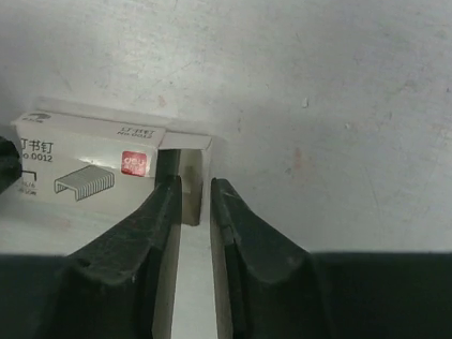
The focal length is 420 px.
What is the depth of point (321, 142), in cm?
14.9
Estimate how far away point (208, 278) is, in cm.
17.9
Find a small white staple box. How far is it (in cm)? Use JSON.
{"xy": [96, 165], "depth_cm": 14.5}
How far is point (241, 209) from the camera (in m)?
0.109
